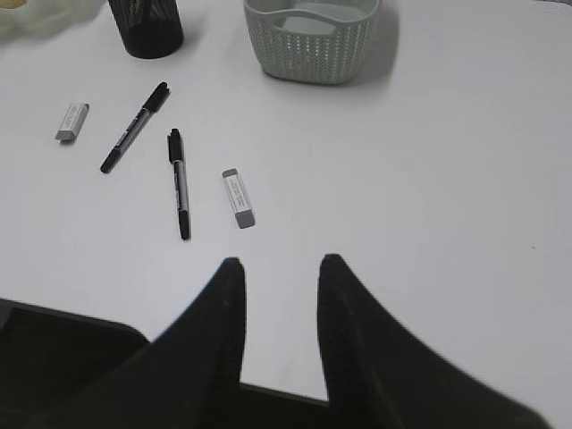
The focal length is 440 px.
### What's the additional depth of the surface at 304,118 compared with the eraser located at 239,197? Answer in a sentence.
The surface at 304,118 is farther from the camera than the eraser located at 239,197 by 0.075 metres.

### Need depth of the surface at 391,248 from the camera. Answer in a sentence.
The camera's distance to the surface at 391,248 comes out to 0.379 metres.

### Taking depth into account, what's the distance between the surface at 412,154 and the eraser located at 239,197? Answer in a sentence.
The vector from the surface at 412,154 to the eraser located at 239,197 has a length of 0.181 metres.

### Estimate how far the surface at 280,297 lies from the surface at 391,248 in the physical scene. Answer in a sentence.
The estimated distance from the surface at 280,297 to the surface at 391,248 is 0.105 metres.

